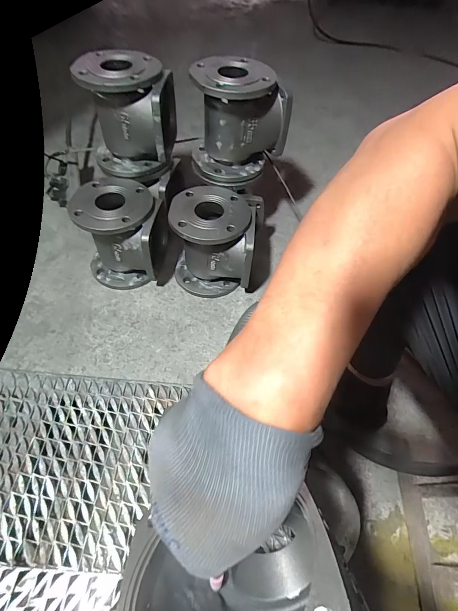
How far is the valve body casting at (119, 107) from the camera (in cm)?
74.7
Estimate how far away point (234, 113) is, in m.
0.673
